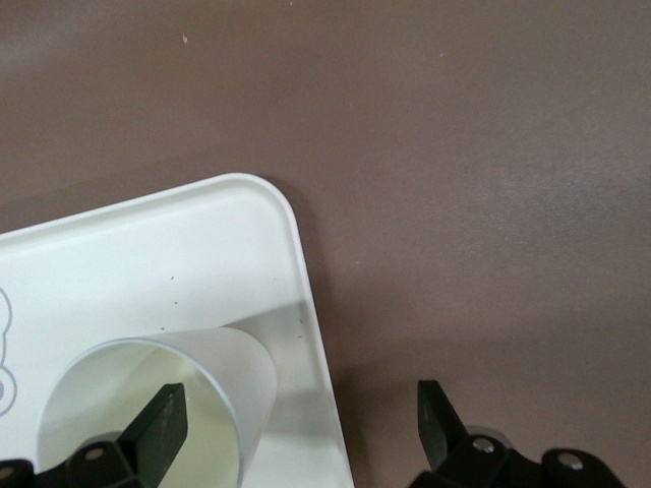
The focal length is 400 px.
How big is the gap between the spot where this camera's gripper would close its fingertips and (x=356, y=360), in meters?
0.052

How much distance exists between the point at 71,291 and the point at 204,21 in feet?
0.578

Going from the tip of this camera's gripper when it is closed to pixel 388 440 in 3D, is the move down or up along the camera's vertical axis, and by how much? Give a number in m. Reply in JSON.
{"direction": "down", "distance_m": 0.043}

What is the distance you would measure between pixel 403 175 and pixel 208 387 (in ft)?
0.512

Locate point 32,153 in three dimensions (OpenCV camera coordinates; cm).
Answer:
(-18.1, -5.7, 23.9)

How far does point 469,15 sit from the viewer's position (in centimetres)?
20.7

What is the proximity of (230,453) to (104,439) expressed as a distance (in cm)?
10.6

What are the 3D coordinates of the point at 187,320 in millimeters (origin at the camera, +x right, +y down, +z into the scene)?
(-78, 42, 220)

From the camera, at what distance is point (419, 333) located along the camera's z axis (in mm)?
205

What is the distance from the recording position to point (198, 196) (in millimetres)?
219

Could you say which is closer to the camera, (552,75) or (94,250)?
(552,75)

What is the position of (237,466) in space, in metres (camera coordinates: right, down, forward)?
(-0.045, 0.109, 0.193)

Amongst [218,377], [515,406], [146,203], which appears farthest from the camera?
[146,203]

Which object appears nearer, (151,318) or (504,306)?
(504,306)

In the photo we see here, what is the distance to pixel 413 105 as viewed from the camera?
210 millimetres

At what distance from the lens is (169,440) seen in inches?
5.21

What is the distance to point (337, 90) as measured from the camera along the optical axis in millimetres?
215

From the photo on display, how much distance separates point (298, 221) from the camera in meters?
0.216

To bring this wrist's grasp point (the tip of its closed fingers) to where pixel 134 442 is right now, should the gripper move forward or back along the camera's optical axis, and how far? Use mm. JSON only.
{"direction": "back", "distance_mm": 51}

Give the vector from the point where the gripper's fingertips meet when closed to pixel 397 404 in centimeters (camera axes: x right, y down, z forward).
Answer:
(4.7, 2.3, 4.2)

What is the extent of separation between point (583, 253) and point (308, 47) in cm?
18.1

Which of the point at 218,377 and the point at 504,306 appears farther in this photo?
the point at 504,306

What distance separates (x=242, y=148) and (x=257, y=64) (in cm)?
4.9

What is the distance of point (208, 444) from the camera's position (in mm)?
204

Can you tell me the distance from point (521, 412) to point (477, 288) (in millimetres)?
66

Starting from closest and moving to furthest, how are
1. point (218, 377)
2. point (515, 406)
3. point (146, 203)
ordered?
point (218, 377), point (515, 406), point (146, 203)

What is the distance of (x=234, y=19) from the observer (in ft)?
0.737
